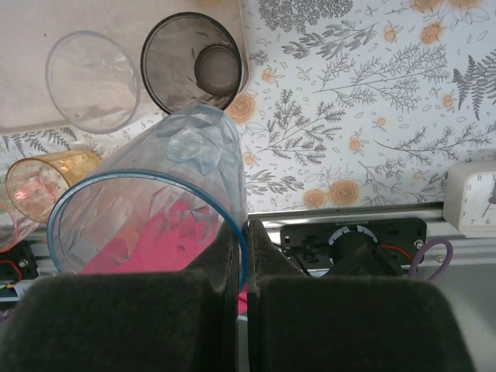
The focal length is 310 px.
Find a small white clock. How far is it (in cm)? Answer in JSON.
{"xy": [476, 197], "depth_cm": 37.2}
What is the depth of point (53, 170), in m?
0.445
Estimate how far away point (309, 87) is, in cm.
37.5
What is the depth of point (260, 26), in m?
0.357
